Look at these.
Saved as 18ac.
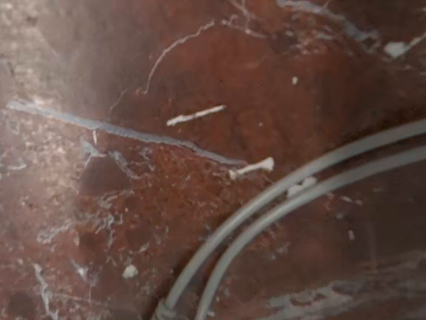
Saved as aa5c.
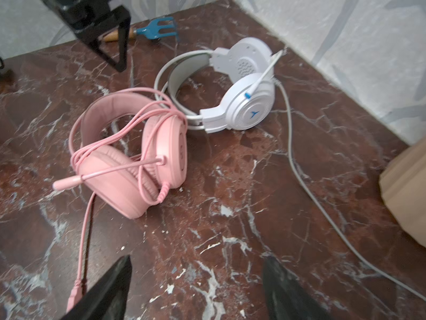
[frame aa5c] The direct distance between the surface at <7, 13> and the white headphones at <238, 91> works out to 58.9 cm.
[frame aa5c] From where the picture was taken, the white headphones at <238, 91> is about 27.6 cm away.
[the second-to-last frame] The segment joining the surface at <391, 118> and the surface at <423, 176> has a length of 1.9 cm.
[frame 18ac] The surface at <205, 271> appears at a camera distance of 12.4 cm.
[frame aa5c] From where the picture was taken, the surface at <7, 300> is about 19.9 cm away.
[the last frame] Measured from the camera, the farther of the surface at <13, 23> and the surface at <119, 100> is the surface at <13, 23>.
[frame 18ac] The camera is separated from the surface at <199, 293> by 12.7 cm.
